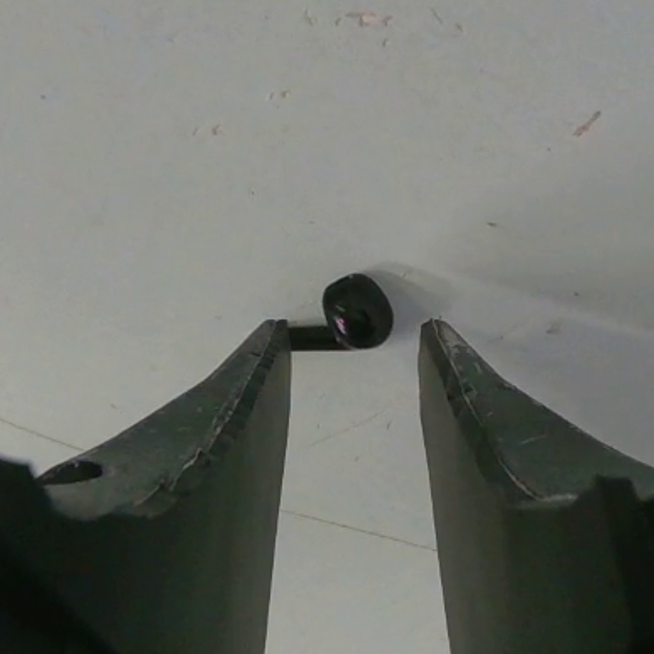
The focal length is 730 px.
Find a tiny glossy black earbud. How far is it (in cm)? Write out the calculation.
Pixel: (357, 325)
Opposite edges: (339, 280), (342, 349)
Size in pixels = √((342 − 339)² + (349 − 280)²) = 69 px
Actual size ≈ 1.7 cm
Depth = focal length × actual size ÷ size in pixels = 730 × 1.7 ÷ 69 = 18.0 cm
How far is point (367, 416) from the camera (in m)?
0.187
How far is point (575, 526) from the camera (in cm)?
4.7
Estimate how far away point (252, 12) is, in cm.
16.0
